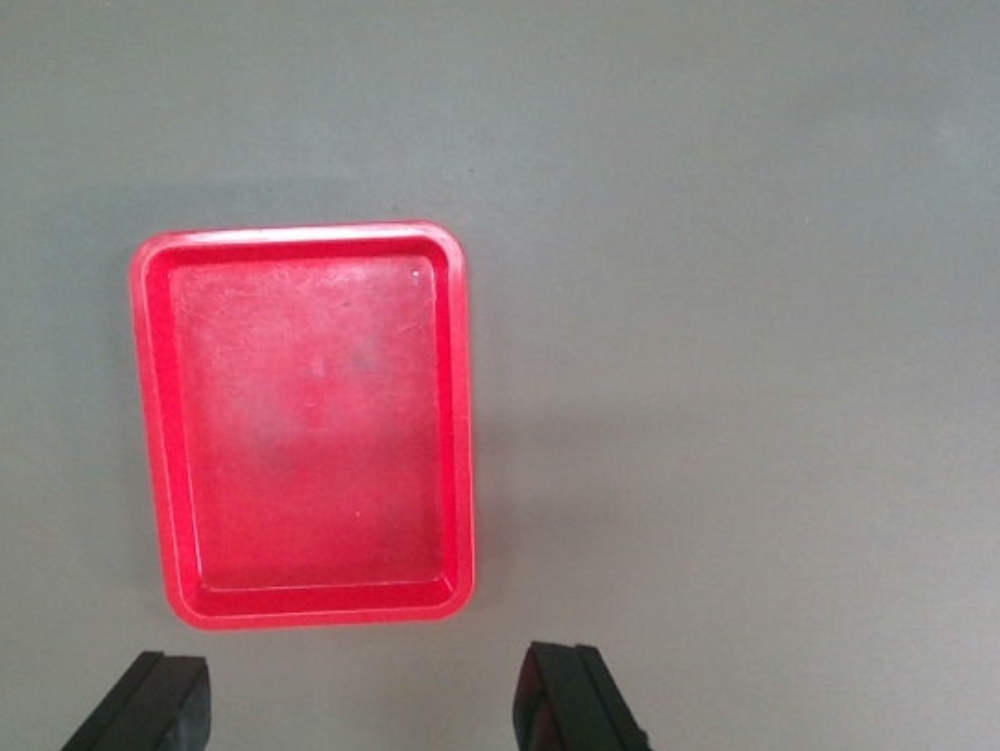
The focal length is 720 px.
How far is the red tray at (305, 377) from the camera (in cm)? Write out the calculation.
Real size ≈ 33.0 cm
Edges: (295, 227), (313, 621)
Size in pixels = √((313 − 295)² + (621 − 227)²) = 394 px
Distance from the camera = focal length × real size ÷ size in pixels = 720 × 33.0 ÷ 394 = 60.3 cm
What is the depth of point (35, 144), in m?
0.565
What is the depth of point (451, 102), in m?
0.563
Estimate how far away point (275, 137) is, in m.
0.566
